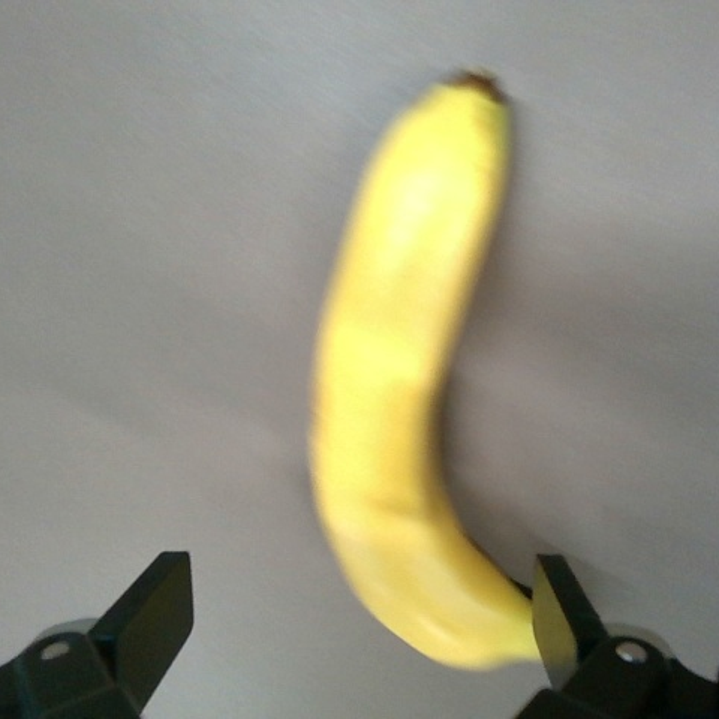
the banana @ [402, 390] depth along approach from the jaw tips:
0.007 meters.
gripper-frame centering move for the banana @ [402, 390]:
Right by 0.011 meters; up by 0.055 meters.
